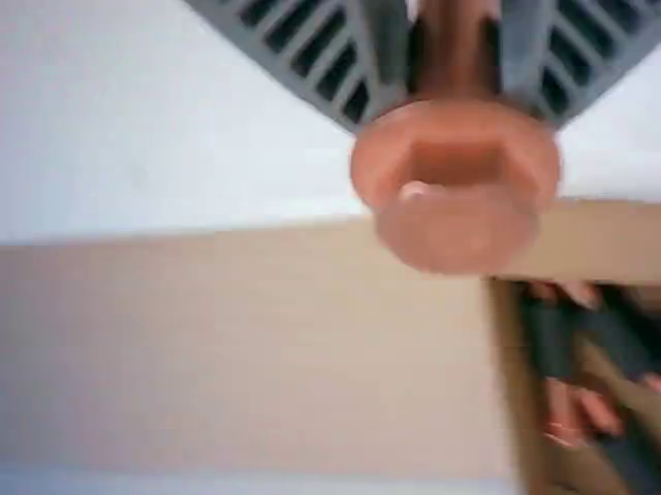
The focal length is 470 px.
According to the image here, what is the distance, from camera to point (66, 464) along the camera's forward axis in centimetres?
22.5

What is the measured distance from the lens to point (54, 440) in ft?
0.752

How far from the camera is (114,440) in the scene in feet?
0.774

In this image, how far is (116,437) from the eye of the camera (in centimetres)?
23.7

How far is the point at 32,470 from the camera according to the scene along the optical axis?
8.65 inches

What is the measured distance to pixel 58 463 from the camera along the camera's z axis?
0.736 feet

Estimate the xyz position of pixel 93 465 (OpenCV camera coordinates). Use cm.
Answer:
(-11.5, 10.7, 22.8)

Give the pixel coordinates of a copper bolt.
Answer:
[454, 187]

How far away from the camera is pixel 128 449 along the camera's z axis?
23.6 cm

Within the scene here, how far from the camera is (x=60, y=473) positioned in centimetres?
22.2

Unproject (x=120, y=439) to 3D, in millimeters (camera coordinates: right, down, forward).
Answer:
(-106, 98, 237)
